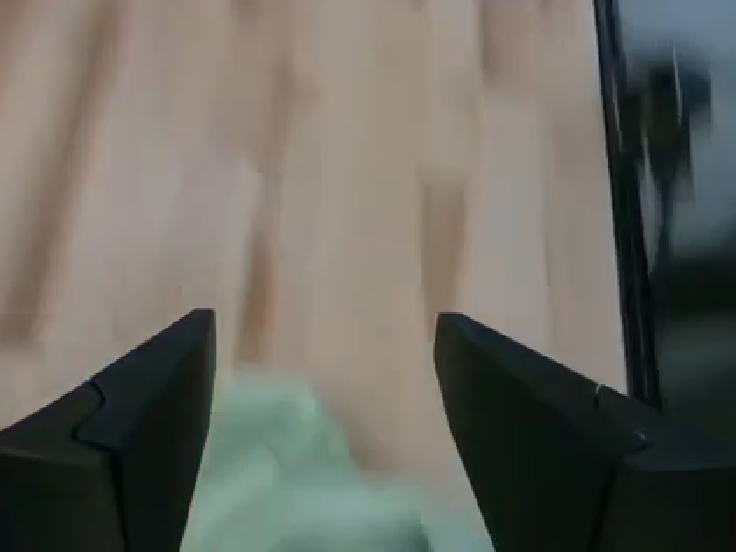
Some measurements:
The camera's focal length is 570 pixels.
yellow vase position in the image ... Can't see any yellow vase.
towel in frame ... YES.
